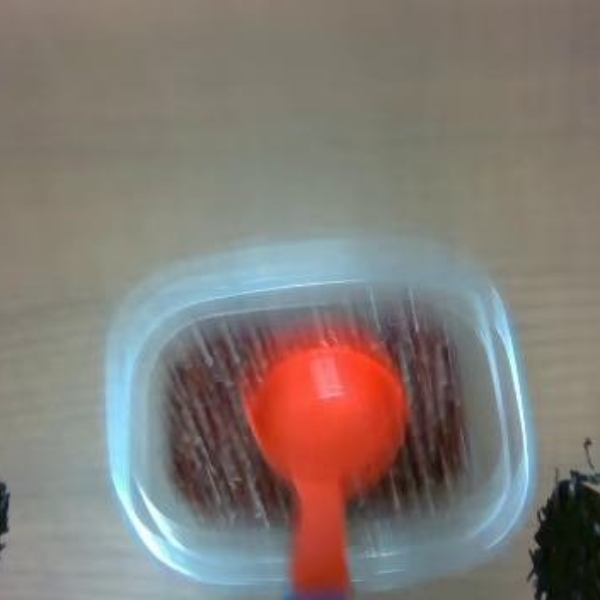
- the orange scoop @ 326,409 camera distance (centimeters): 22.2
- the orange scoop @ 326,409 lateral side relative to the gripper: right
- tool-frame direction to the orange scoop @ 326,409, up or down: down
